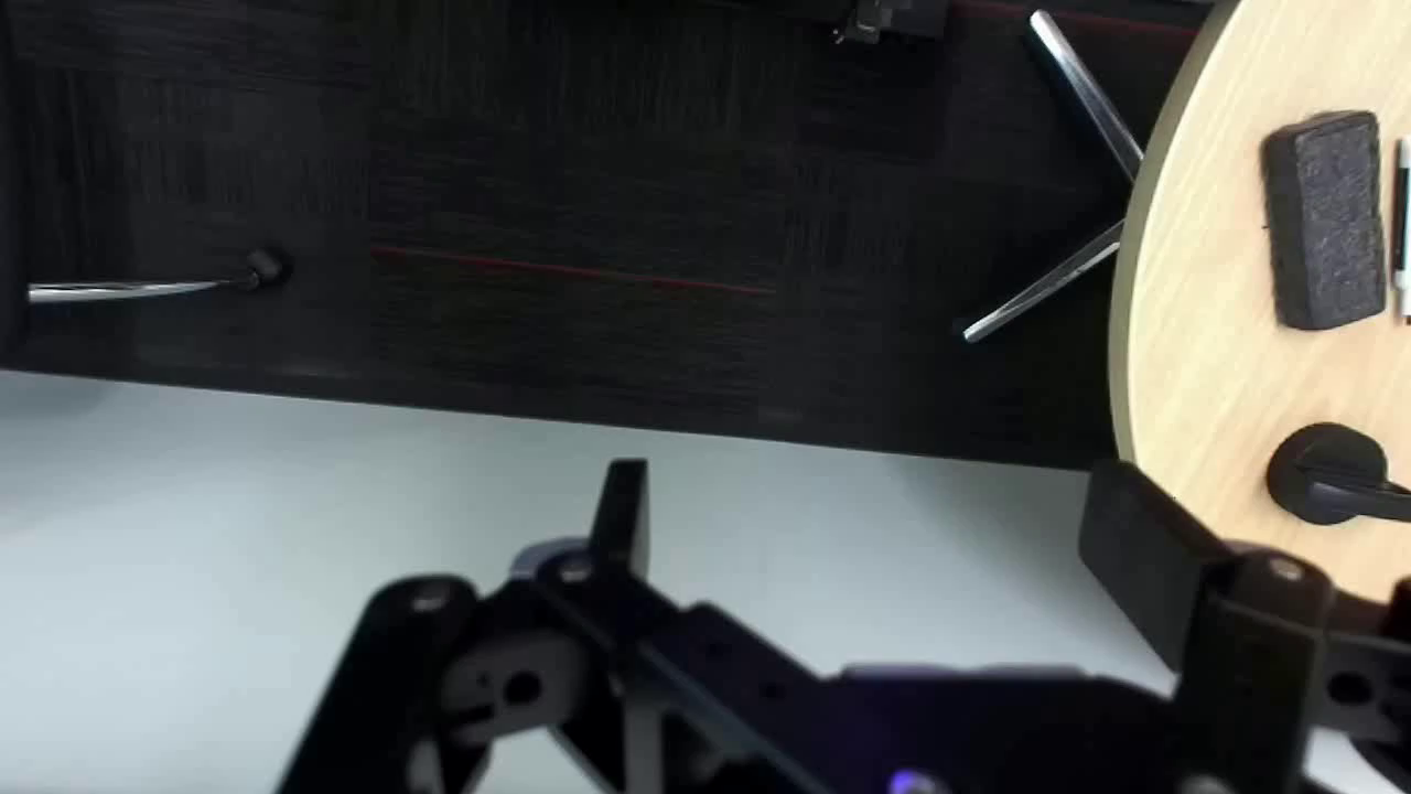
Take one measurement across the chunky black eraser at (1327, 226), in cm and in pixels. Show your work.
Real size ≈ 12.7 cm
Edge pixels: (1318, 116), (1336, 327)
Size in pixels = √((1336 - 1318)² + (327 - 116)²) = 212 px
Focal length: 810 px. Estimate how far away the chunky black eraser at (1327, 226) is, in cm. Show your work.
Depth = focal length × real size / size in pixels = 810 × 12.7 / 212 = 48.5 cm
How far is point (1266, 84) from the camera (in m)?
0.479
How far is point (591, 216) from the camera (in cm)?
120.7
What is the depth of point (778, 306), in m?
1.254
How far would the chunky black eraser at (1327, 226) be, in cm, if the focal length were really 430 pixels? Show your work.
Depth = focal length × real size / size in pixels = 430 × 12.7 / 212 = 25.8 cm
